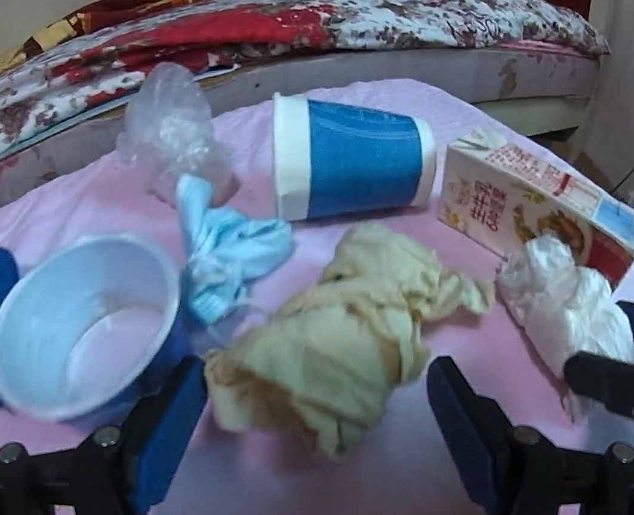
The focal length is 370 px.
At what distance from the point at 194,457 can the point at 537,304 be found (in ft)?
0.495

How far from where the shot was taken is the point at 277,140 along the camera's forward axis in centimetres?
16.6

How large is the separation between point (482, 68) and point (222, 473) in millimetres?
624

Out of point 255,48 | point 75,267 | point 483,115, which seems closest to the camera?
point 75,267

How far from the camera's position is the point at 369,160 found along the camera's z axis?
0.177 meters

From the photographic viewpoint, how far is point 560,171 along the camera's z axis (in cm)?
15.8

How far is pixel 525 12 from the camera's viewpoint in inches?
20.42

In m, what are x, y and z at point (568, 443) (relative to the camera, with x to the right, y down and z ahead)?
(0.103, 0.075, 0.110)

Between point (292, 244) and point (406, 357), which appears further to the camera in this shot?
point (292, 244)

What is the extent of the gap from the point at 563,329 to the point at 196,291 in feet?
0.482

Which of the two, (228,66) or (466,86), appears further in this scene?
(466,86)

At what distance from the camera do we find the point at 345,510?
0.105 metres

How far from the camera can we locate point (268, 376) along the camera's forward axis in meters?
0.098

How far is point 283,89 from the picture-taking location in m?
0.386

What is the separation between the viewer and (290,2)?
0.423 m

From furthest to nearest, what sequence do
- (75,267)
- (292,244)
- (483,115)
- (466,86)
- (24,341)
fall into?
(466,86), (483,115), (292,244), (75,267), (24,341)

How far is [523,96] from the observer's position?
0.588 m

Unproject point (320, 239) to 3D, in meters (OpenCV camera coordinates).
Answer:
(0.002, -0.010, 0.201)

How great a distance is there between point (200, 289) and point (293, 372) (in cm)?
6.4

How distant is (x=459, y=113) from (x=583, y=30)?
63.7 centimetres

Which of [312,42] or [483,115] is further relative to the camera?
[312,42]

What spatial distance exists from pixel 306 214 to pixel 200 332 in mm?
80

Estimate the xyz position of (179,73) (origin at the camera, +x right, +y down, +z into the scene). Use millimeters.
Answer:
(-86, -117, 199)
